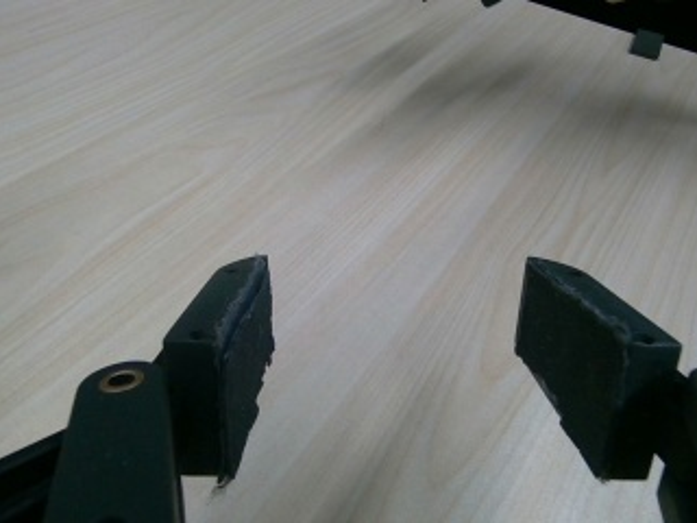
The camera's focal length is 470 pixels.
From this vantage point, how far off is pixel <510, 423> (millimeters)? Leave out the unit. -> 159
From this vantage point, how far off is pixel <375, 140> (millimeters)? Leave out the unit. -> 259
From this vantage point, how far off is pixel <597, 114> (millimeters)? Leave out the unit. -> 291
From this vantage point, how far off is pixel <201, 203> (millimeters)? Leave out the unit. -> 219
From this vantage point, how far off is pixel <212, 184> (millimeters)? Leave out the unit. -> 228
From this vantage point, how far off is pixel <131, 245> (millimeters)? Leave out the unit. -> 200
